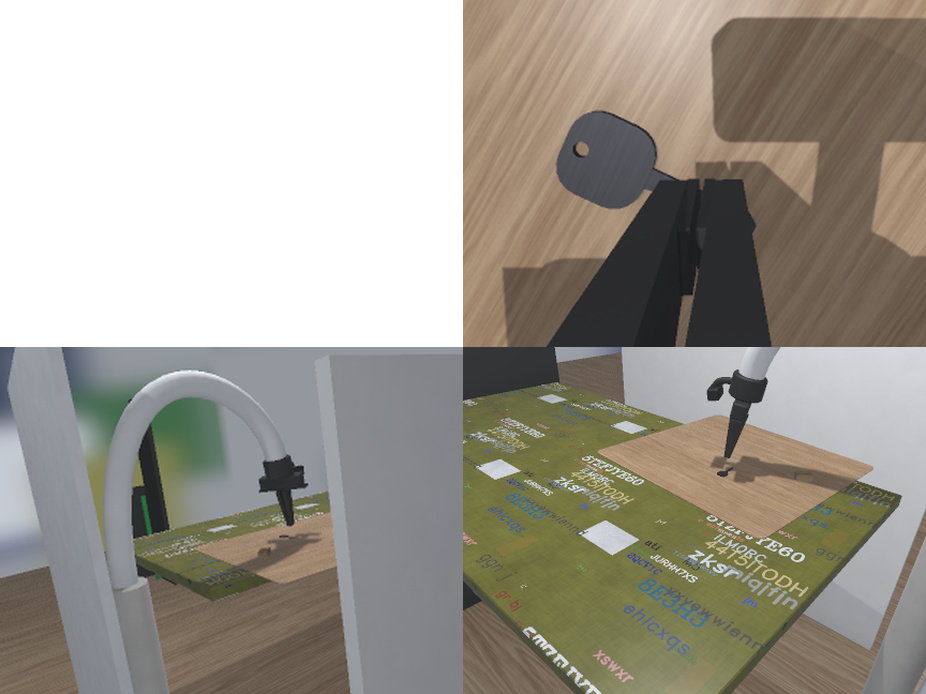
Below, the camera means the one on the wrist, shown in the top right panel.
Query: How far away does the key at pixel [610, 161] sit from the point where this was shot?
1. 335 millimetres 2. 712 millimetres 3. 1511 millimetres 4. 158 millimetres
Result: 4
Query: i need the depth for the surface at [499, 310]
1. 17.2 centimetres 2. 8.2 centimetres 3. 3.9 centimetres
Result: 1
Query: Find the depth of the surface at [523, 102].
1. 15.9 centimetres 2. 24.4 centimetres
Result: 1
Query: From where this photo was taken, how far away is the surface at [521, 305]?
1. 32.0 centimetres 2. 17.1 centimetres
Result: 2
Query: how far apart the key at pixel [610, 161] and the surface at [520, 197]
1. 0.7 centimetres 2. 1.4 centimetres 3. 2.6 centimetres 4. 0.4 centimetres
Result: 3
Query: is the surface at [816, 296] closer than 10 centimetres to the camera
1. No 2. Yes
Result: 1
